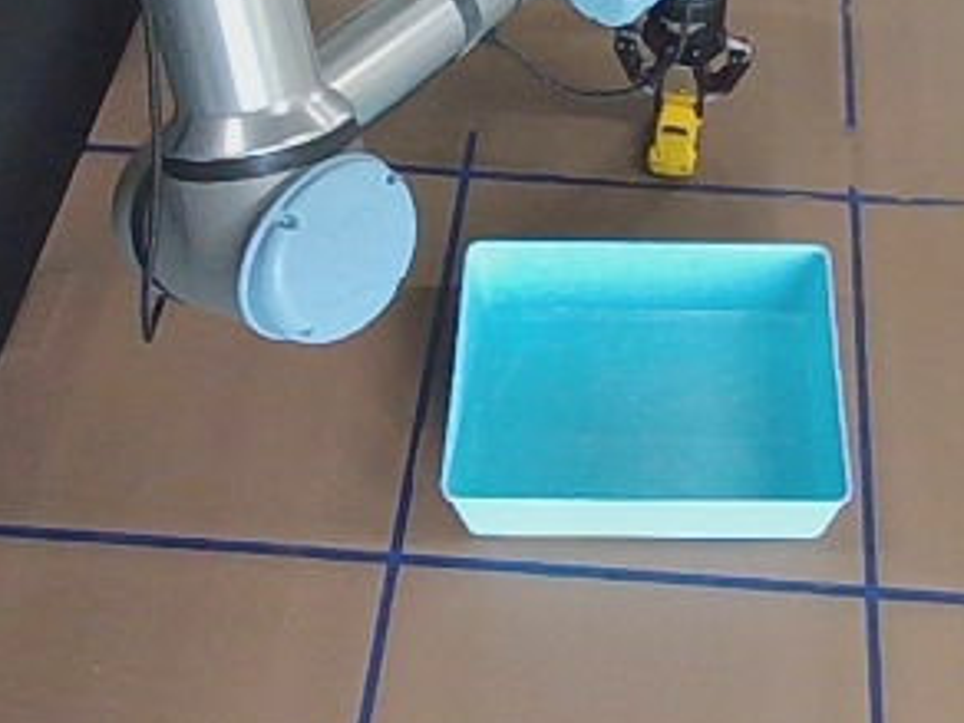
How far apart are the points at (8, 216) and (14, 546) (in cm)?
42.4
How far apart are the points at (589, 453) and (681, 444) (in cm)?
8.2
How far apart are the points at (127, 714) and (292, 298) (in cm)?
47.4
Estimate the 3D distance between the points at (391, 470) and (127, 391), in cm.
26.3
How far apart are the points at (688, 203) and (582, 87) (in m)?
0.189
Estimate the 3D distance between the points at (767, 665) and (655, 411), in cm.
23.6
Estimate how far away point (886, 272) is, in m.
1.186
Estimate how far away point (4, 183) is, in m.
1.315
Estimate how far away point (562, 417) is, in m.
1.091
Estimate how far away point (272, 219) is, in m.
0.683
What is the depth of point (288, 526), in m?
1.039
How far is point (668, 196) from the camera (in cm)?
123.7
